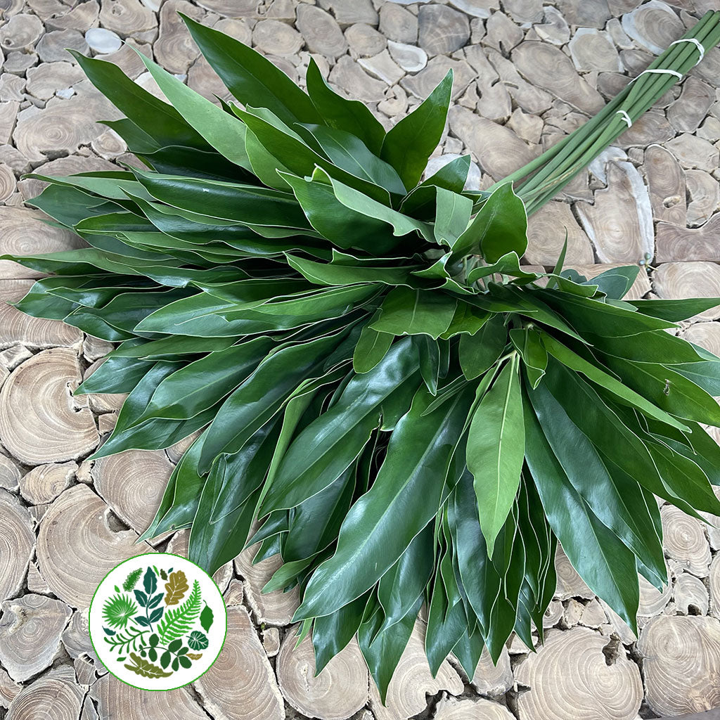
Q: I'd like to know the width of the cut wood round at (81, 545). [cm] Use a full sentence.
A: To grasp the cut wood round at (81, 545), the gripper must open about 7.7 cm.
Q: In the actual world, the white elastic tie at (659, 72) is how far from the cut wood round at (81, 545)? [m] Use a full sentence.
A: The white elastic tie at (659, 72) and the cut wood round at (81, 545) are 0.601 m apart.
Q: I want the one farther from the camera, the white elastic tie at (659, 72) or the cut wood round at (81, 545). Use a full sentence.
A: In this photo, of the white elastic tie at (659, 72) and the cut wood round at (81, 545), the more distant one is the white elastic tie.
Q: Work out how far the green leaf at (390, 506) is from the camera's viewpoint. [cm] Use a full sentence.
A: Measured from the camera, the green leaf at (390, 506) is 54.0 cm away.
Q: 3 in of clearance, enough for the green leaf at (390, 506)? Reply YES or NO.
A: YES
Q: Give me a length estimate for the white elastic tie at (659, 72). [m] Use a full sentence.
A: The length of the white elastic tie at (659, 72) is about 0.044 m.
